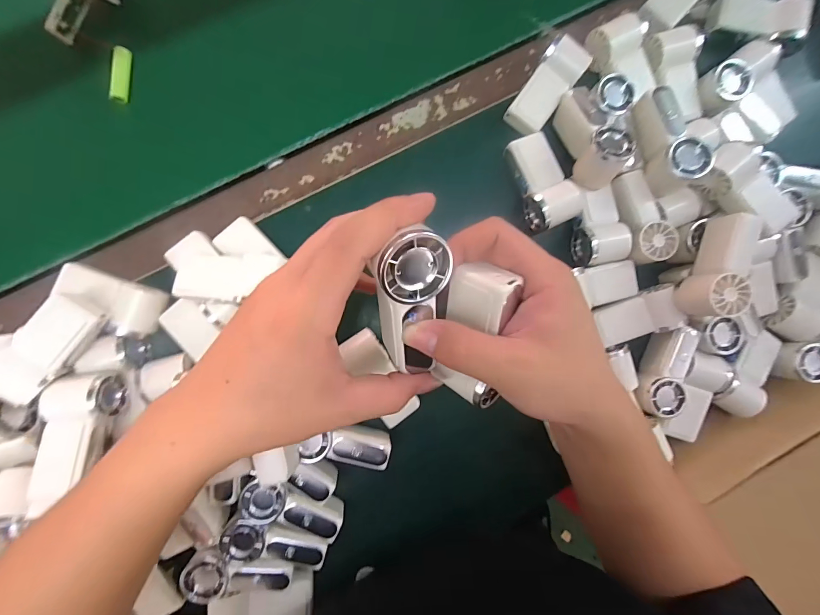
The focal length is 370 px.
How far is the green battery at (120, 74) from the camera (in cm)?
37.0
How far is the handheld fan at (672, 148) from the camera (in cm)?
35.1
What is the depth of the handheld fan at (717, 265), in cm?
35.1
